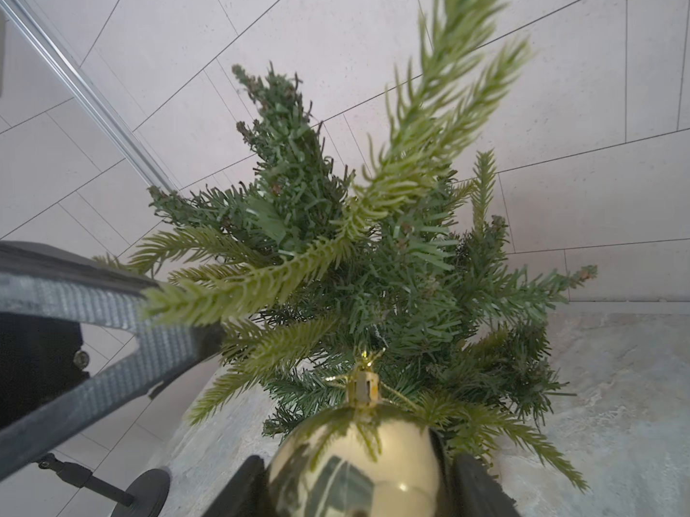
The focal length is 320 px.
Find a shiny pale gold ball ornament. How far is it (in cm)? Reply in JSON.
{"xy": [356, 480], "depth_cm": 7.2}
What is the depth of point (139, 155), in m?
0.688
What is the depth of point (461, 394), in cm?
19.1
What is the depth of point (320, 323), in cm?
16.5
